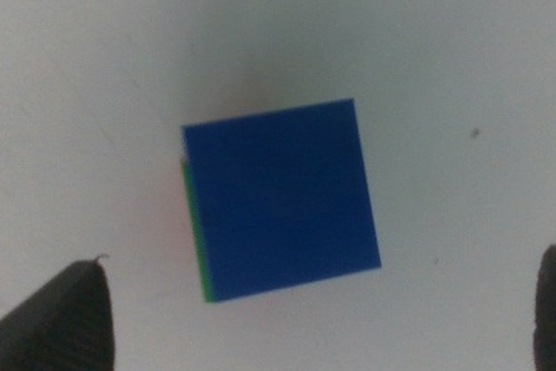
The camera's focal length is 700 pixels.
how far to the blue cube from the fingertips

The fingertips are 6.2 centimeters from the blue cube.

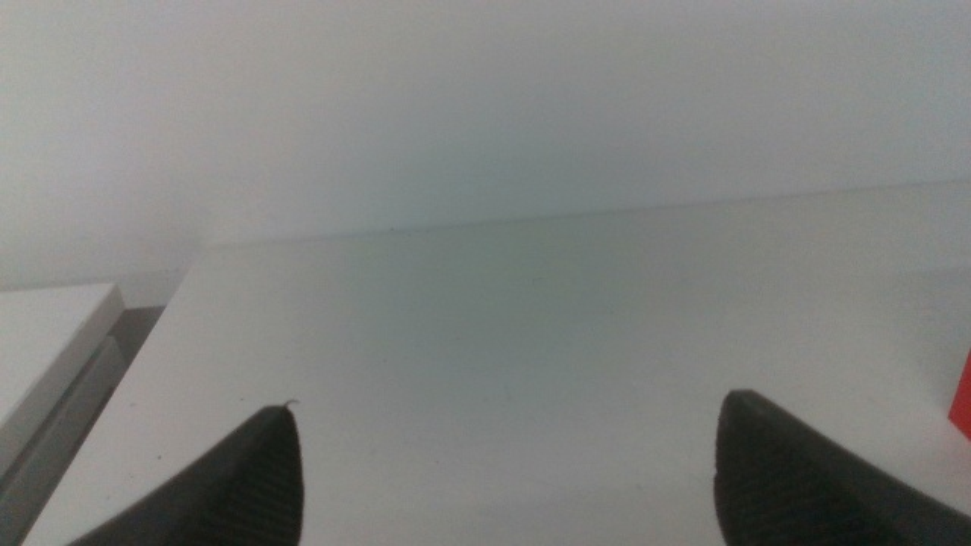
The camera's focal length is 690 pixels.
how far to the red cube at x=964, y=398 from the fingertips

The fingertips are 35.1 centimeters from the red cube at x=964, y=398.

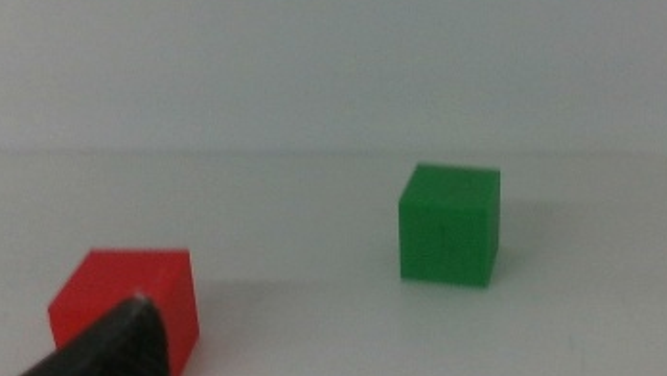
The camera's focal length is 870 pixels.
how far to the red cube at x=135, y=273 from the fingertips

The fingertips are 32.5 centimeters from the red cube at x=135, y=273.

